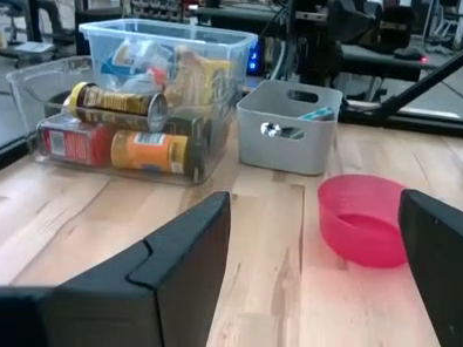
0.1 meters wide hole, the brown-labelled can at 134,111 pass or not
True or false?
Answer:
true
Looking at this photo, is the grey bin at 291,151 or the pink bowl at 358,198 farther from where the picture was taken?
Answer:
grey bin
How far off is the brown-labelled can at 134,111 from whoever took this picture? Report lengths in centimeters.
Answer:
45.5
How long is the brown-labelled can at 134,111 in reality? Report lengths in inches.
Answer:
4.6
